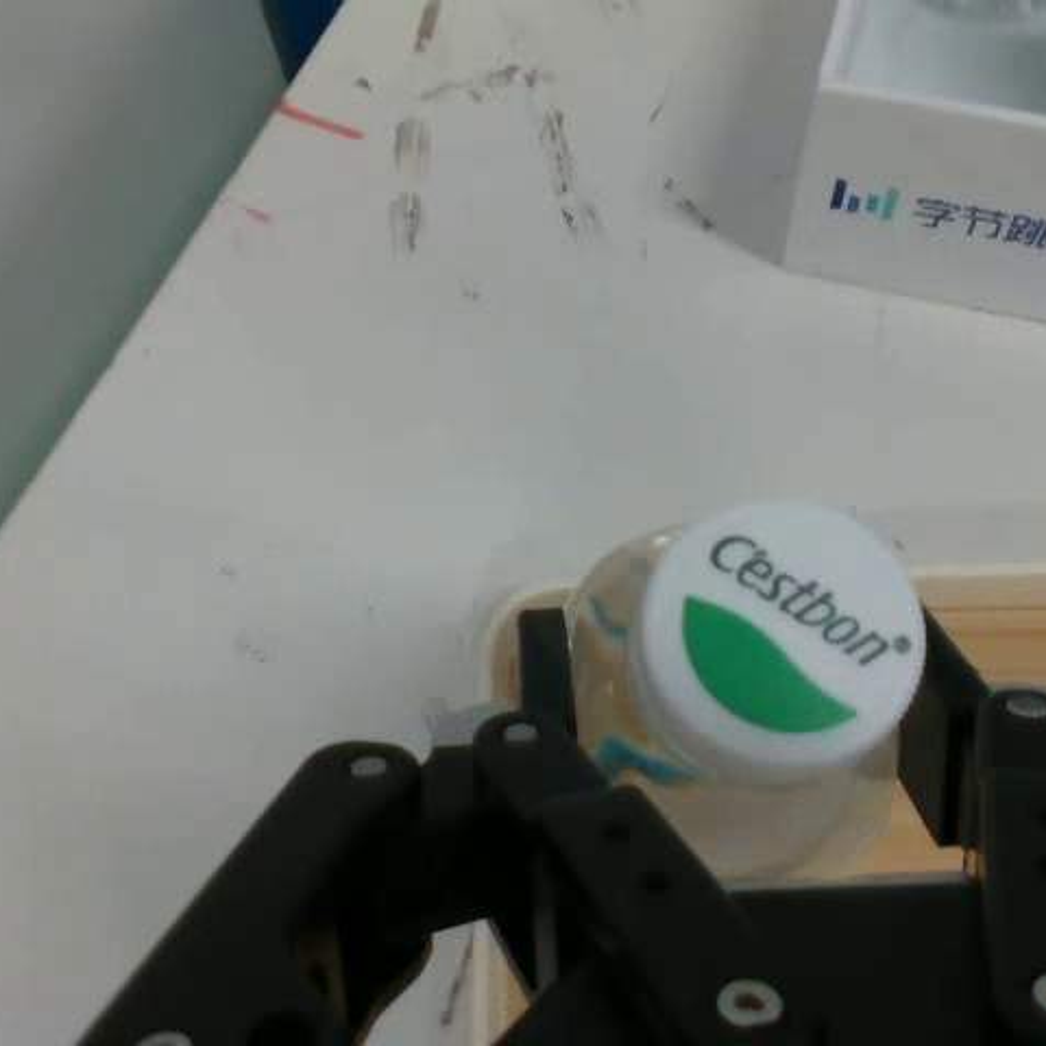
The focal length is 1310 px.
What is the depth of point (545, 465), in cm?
39.0
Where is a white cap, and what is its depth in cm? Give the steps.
Pixel: (776, 643)
Edges: (630, 643), (922, 643)
Span in pixels = 922 - 630 = 292 px
Real span ≈ 3.6 cm
Depth = focal length × real span / span in pixels = 1310 × 3.6 / 292 = 16.2 cm
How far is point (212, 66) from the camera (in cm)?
66.2
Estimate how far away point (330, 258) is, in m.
0.426
